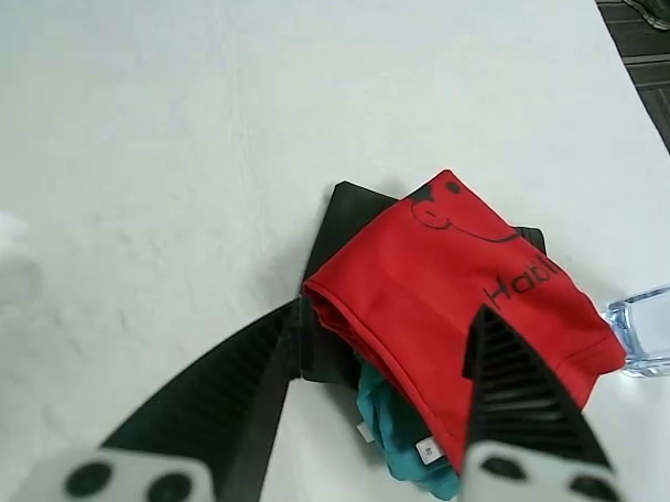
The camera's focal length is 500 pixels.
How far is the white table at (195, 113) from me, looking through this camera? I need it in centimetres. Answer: I'd say 38.6 centimetres.
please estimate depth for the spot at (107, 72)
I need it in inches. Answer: Looks like 15.2 inches.
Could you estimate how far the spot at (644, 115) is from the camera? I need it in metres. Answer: Somewhere near 0.459 metres.
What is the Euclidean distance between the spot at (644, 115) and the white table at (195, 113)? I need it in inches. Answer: Close to 15.8 inches.
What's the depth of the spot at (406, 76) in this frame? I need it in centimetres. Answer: Roughly 42.8 centimetres.
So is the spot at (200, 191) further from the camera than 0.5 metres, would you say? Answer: No.
